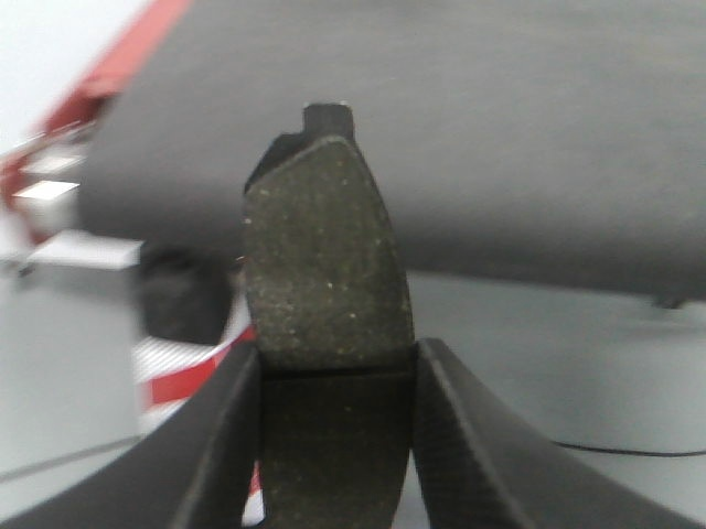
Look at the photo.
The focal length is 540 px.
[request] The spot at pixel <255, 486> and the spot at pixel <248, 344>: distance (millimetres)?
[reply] 52 mm.
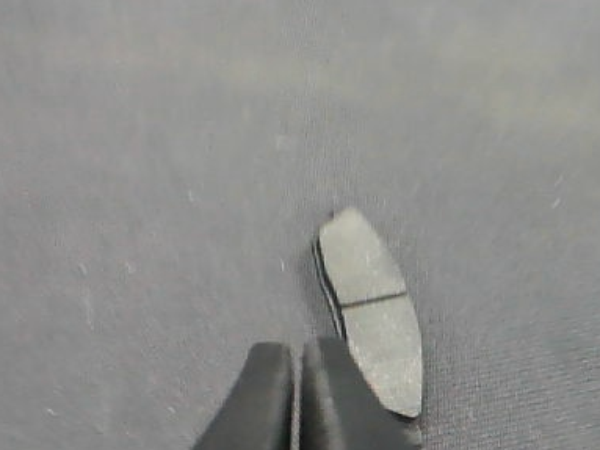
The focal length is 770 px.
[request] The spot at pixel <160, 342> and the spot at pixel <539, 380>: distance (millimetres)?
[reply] 167 mm.
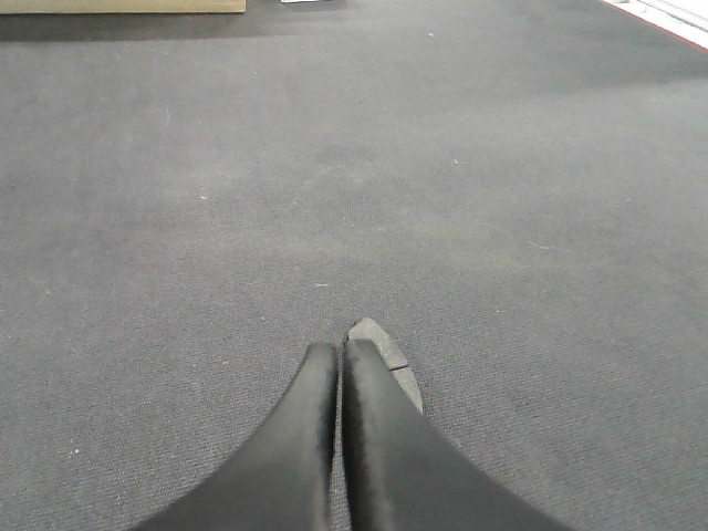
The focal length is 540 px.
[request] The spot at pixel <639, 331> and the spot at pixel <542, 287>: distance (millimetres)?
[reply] 78 mm.
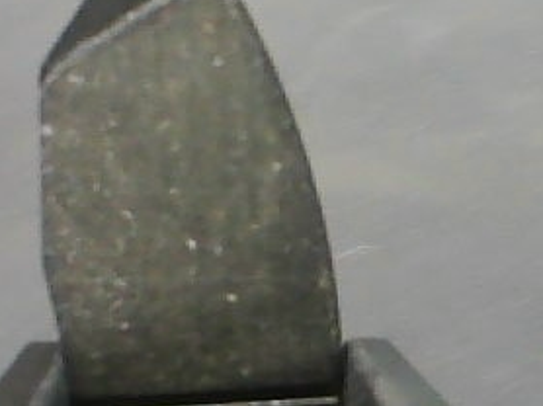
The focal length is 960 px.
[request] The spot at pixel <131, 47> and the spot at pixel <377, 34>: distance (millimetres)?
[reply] 437 mm.
